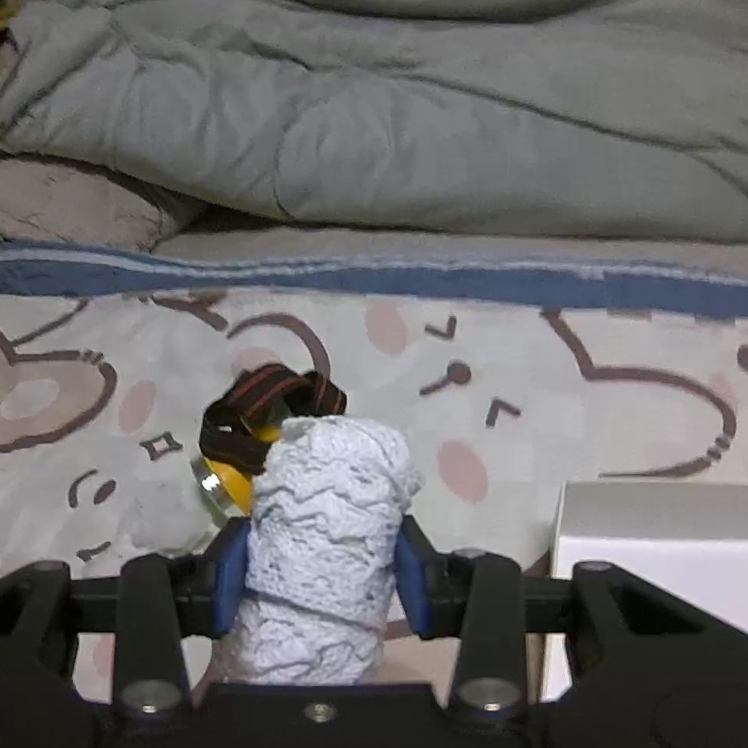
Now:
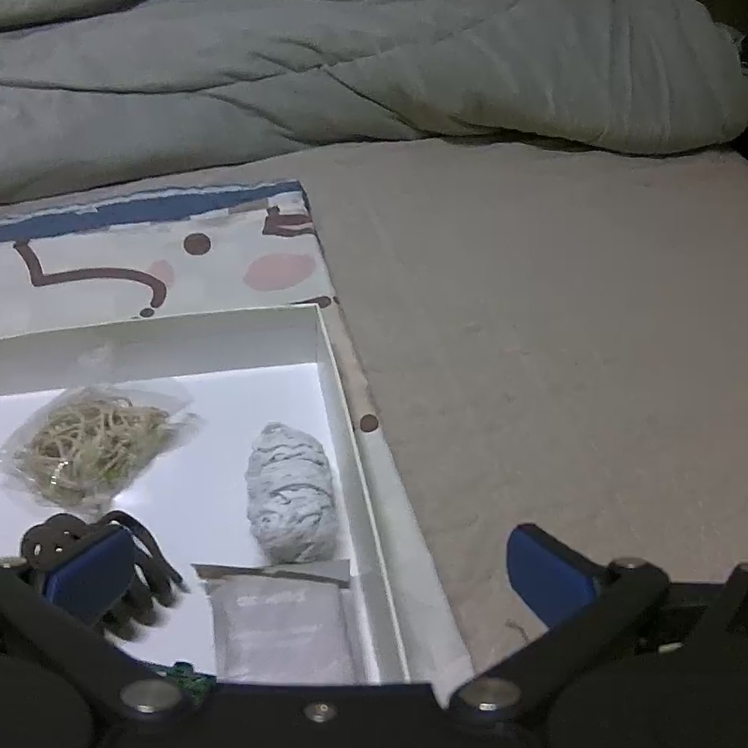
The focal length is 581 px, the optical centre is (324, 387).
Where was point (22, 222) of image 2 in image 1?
[510, 271]
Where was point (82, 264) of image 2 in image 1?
[636, 360]
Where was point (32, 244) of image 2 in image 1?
[565, 318]
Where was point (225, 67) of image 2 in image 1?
[714, 130]
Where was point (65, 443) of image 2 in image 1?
hidden
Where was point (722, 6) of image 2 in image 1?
out of view
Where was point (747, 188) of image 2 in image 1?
out of view
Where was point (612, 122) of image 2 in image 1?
out of view
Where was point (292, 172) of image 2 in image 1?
out of view
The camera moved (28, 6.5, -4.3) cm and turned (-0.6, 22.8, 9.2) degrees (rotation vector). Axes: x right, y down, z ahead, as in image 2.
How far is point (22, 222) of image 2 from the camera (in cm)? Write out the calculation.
Match in image 1: (510, 271)
Lens distortion: too large to triangulate
Depth ≈ 56.7 cm
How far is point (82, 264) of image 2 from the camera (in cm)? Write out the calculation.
Match in image 1: (636, 360)
Lens distortion: too large to triangulate
Depth ≈ 48.9 cm
